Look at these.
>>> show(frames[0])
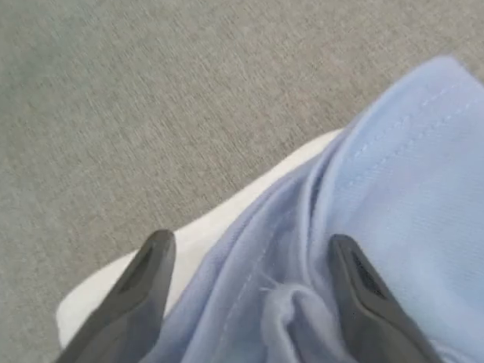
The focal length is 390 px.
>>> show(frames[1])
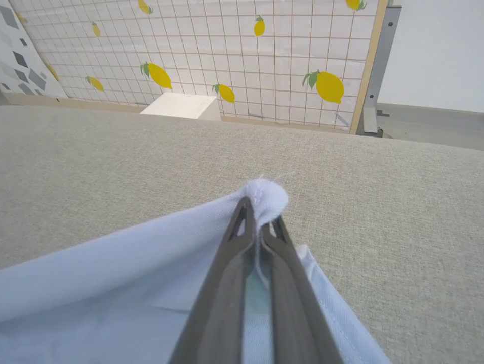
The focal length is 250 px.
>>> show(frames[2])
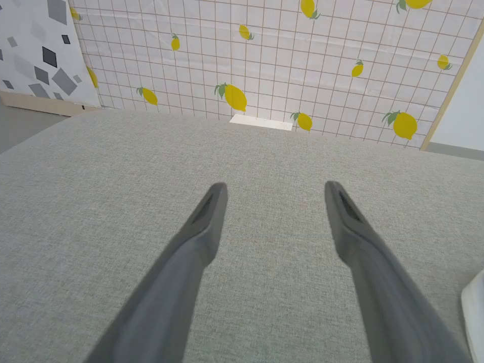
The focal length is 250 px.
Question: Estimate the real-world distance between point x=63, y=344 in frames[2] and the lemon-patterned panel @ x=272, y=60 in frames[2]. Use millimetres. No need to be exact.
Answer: Close to 776 mm.

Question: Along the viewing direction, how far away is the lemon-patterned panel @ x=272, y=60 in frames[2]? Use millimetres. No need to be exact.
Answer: About 742 mm from the camera.

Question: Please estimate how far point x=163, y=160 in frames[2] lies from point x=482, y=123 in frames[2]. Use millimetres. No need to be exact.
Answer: It comes to 1168 mm.

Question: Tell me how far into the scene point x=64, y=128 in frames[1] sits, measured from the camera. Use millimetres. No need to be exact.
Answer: Maybe 372 mm.

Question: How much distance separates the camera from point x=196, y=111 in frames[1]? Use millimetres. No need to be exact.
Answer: About 785 mm from the camera.

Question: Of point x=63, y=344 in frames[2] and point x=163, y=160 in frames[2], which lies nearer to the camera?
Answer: That would be point x=63, y=344 in frames[2].

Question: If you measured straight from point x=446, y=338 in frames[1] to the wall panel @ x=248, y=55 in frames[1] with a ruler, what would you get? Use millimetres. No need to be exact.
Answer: Around 717 mm.

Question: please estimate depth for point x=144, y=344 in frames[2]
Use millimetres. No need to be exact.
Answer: Around 55 mm.

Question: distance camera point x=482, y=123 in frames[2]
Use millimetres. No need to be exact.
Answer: 841 mm, roughly.

